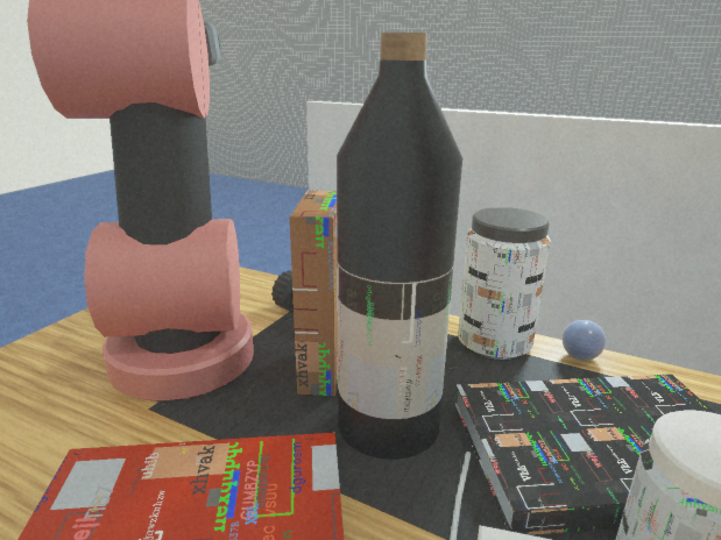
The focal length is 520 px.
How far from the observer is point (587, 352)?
1.745ft

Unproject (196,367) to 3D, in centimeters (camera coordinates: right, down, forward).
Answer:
(-15.0, 8.9, 47.5)

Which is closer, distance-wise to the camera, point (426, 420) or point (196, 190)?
point (426, 420)

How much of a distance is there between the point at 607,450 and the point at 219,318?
34.0cm

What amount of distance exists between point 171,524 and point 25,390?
0.842ft

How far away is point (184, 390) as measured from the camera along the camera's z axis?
47.7cm

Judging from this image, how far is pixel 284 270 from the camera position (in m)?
2.963

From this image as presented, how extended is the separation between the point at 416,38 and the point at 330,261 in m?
0.187

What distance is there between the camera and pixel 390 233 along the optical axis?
34.2 cm

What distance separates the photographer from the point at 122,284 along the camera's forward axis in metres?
0.450

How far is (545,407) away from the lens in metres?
0.444

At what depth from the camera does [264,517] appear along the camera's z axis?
34.4 centimetres

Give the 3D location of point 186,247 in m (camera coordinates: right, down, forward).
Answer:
(-0.154, -0.020, 0.462)

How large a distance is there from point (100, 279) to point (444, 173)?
30.6 centimetres

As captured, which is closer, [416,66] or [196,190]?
[416,66]

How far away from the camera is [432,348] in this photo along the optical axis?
38.7 centimetres
